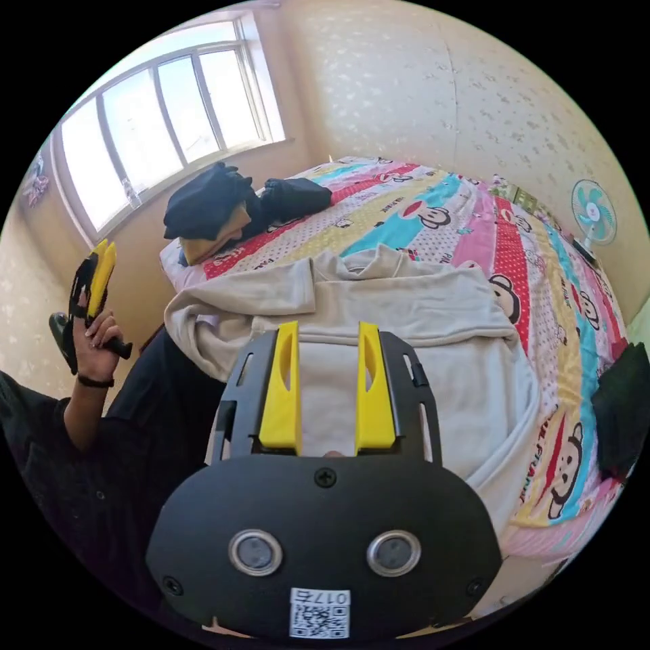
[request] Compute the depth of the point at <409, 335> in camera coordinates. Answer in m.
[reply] About 0.281 m.
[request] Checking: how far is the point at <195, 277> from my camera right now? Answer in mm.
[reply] Somewhere near 490 mm.
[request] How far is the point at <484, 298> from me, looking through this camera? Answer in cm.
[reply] That's 28.7 cm.
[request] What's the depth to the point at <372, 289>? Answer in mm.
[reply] Roughly 341 mm.
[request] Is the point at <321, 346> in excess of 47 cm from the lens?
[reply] No.
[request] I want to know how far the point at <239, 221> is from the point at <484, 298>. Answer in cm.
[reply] Close to 67.7 cm.
